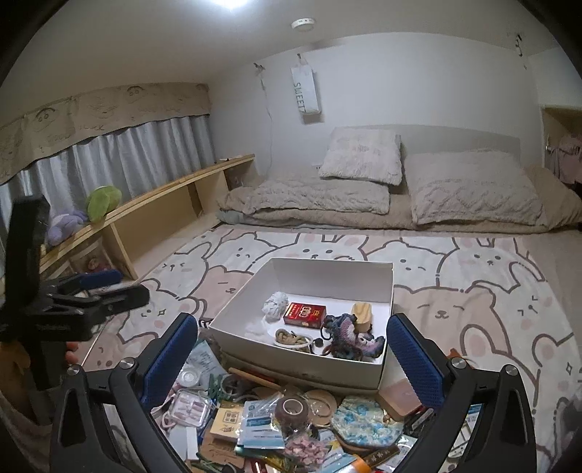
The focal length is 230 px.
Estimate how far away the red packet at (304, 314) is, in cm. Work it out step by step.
True size ~ 5.7 cm
Opposite edges: (303, 327), (306, 303)
Size in the image = sqrt((306 - 303)**2 + (327 - 303)**2) = 24 px
Distance from the camera = focal length * true size / size in the image = 230 * 5.7 / 24 = 54.6 cm
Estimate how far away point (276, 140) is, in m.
1.300
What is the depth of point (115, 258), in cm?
69.4
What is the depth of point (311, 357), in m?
0.293
